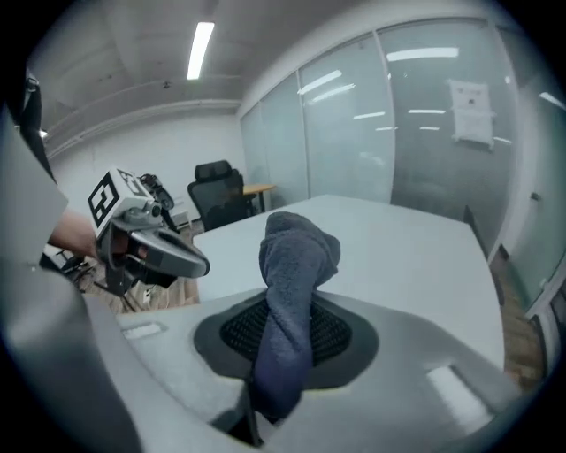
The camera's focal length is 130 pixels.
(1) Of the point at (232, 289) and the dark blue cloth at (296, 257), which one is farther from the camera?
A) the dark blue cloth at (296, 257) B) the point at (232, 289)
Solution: B
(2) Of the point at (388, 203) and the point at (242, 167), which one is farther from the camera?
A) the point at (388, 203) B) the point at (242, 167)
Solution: B
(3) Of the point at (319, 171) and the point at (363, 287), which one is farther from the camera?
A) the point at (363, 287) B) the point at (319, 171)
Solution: B
